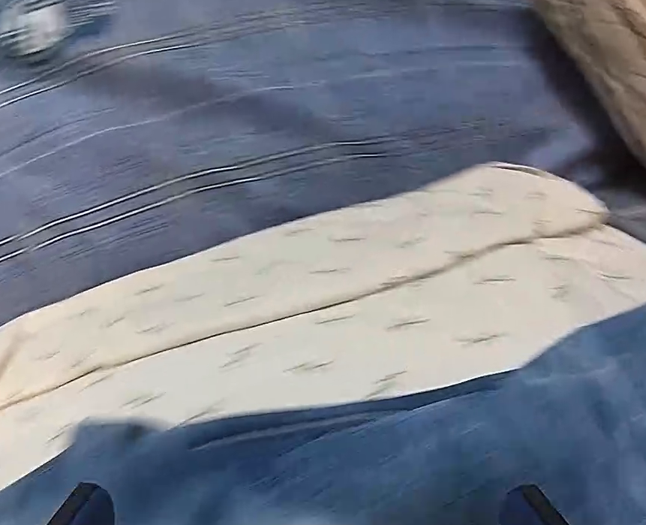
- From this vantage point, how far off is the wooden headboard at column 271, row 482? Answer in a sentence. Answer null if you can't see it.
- null
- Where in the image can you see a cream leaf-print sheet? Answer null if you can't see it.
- column 306, row 306
